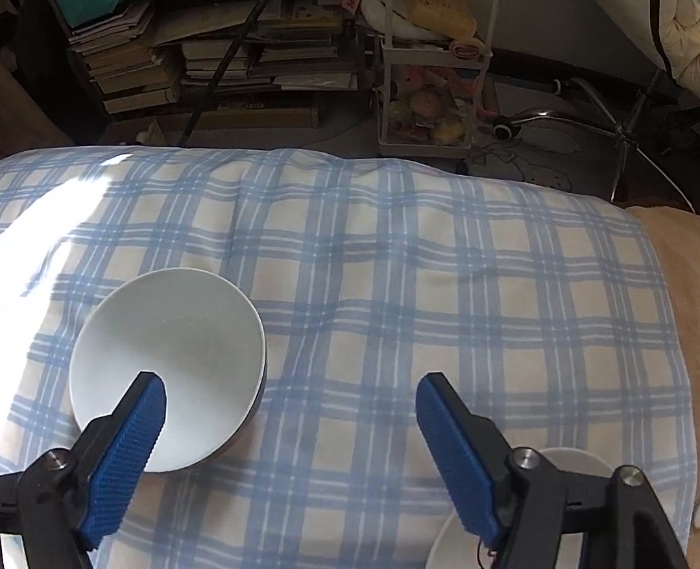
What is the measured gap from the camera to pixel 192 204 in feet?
0.924

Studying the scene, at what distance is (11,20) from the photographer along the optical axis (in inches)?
21.18

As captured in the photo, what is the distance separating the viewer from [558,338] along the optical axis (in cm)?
23.6

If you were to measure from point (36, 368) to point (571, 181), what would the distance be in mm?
1035

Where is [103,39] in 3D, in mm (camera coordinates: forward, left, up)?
(641, 527, 549)

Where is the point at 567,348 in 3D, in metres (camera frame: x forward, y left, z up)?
(0.232, -0.144, -0.042)

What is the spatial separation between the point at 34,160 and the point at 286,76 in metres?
0.638

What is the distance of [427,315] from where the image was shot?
24.6 cm

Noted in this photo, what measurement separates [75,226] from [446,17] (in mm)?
616

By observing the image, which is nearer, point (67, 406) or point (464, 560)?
point (464, 560)

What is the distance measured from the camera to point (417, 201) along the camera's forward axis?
11.41 inches

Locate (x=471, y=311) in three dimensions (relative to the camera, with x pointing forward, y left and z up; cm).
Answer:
(24.8, -7.8, -1.7)

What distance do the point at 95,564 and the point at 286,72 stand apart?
945mm

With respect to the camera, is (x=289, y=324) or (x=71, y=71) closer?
(x=289, y=324)

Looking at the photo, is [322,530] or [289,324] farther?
[289,324]

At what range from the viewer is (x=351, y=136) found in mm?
892

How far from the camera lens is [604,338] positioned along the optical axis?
233 mm

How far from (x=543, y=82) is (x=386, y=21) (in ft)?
2.415

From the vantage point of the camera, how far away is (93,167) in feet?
1.029

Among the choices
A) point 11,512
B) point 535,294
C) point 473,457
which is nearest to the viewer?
point 11,512

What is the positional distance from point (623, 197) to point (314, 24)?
0.766 meters

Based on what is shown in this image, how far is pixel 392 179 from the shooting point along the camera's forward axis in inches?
12.12

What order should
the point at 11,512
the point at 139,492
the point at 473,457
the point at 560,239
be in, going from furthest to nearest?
1. the point at 560,239
2. the point at 139,492
3. the point at 473,457
4. the point at 11,512
